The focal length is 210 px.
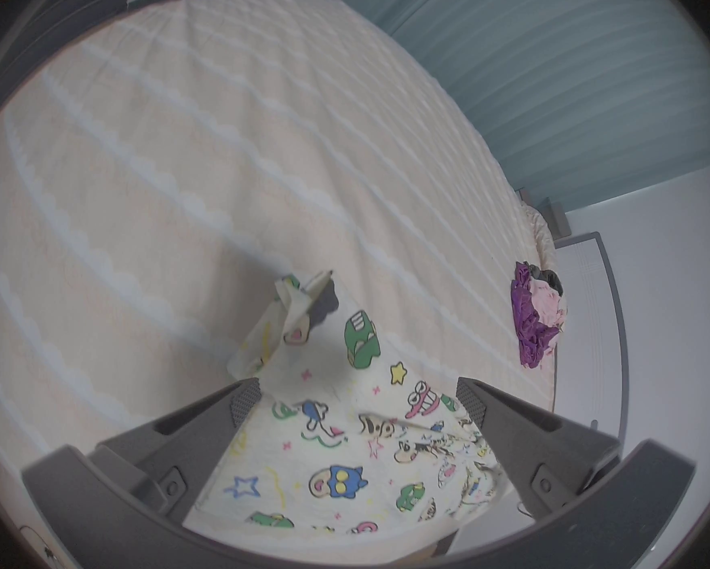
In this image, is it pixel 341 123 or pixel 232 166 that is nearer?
pixel 232 166

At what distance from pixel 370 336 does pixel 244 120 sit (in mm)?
244

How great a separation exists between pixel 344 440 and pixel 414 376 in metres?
0.091

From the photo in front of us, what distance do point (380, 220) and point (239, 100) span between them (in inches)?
8.38

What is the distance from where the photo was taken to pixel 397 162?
0.292m

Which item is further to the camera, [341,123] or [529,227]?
[529,227]

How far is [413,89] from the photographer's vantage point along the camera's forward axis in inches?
17.15

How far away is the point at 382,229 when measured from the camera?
0.789 ft

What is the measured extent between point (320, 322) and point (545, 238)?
1.378 m

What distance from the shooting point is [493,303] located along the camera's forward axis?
40.2cm

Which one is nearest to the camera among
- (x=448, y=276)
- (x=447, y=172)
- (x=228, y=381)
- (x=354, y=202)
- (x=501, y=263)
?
(x=228, y=381)

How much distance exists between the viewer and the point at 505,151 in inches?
40.09

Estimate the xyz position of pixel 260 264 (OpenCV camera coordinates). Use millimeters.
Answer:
(-74, -16, 156)

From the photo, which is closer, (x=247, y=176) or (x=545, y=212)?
(x=247, y=176)

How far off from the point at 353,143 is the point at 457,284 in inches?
10.28

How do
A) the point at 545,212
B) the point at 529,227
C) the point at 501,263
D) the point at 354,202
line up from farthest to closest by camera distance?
the point at 545,212 → the point at 529,227 → the point at 501,263 → the point at 354,202

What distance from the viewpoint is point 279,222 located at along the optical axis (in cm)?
17.1

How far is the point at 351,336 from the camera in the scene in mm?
159

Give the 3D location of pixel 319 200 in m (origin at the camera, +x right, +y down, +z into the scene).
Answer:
(-0.035, -0.083, 0.198)

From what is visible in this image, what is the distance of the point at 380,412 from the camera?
0.175 meters

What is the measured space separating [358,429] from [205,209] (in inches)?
8.76

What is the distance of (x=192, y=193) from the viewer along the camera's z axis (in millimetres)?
131

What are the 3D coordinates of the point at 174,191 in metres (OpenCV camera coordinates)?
(-0.140, -0.071, 0.123)
